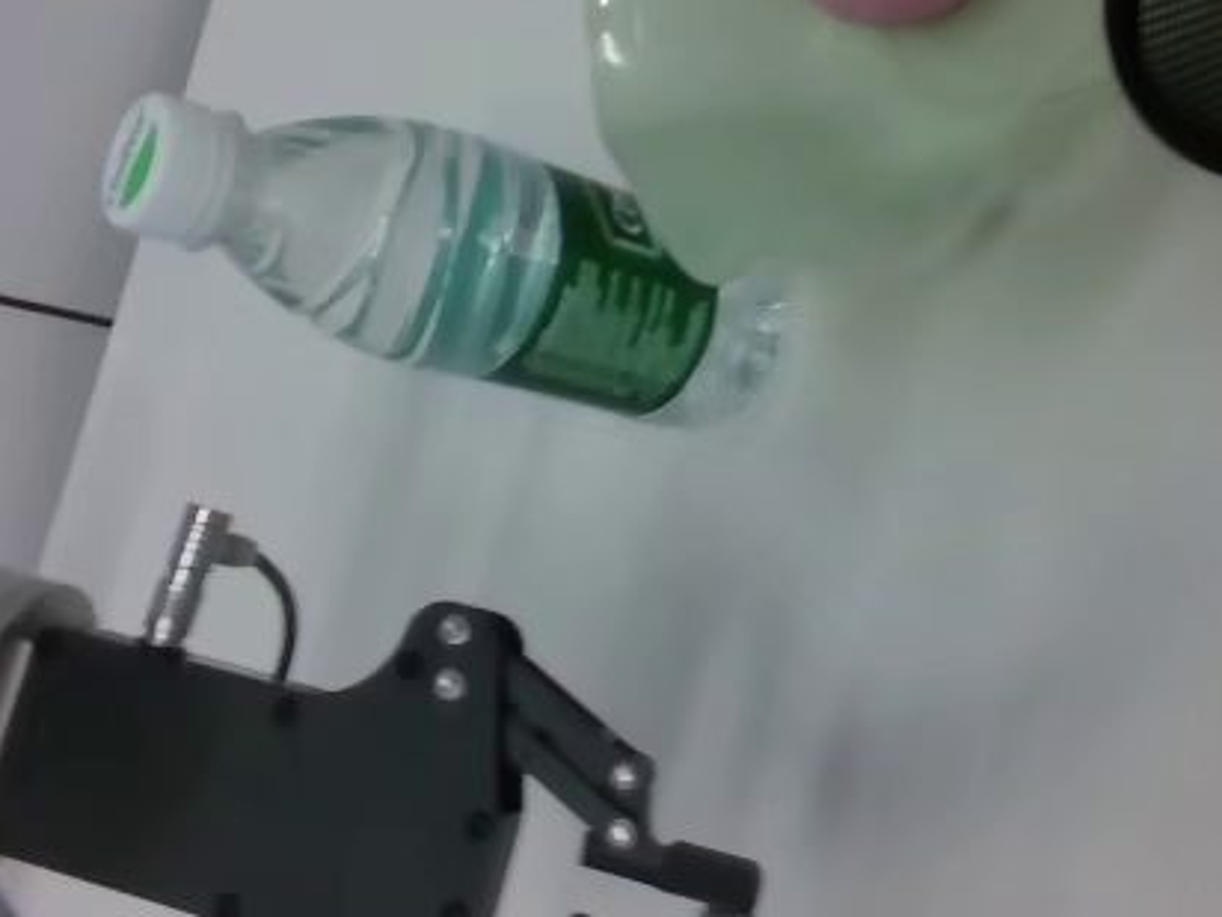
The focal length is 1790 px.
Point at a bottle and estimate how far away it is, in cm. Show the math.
Position in the image: (446, 268)
Edge pixels: (104, 166), (775, 333)
Apparent size = √((775 - 104)² + (333 - 166)²) = 691 px
Physical size ≈ 17.7 cm
Distance = focal length × physical size / apparent size = 1790 × 17.7 / 691 = 45.9 cm
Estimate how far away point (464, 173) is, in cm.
42.7
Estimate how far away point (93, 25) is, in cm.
82.9
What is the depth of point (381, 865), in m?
0.332
